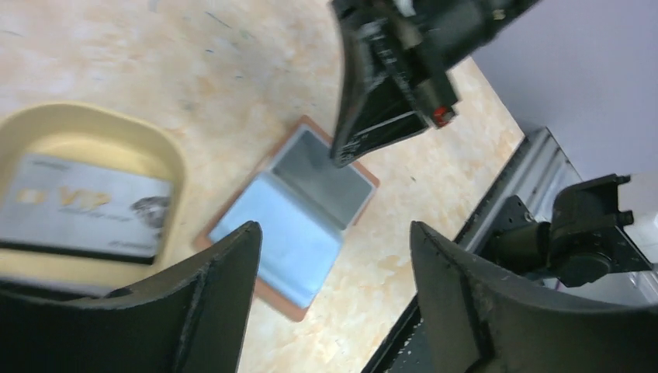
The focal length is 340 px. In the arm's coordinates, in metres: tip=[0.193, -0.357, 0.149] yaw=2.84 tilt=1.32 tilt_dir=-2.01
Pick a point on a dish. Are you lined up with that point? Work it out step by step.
Dish: at (167, 151)
Spot straight below the gripper: (248, 274)
Error right in the image ≈ -0.075 m
Error up in the image ≈ 0.076 m
Image right, in the arm's axes = (cos(yaw), sin(yaw)) = (cos(2.84), sin(2.84)) = (-0.955, 0.297)
Image up, in the arm's axes = (-sin(yaw), cos(yaw)) = (-0.297, -0.955)
Move = error right · image right + error up · image up = -0.075 · (-0.955, 0.297) + 0.076 · (-0.297, -0.955) = (0.049, -0.095) m
Goal = tip + move = (0.193, -0.357) + (0.049, -0.095) = (0.242, -0.452) m
Length of the move = √(0.049² + (-0.095)²) = 0.107 m
Lined up (within 0.02 m)? 0.107 ≥ 0.02, so no
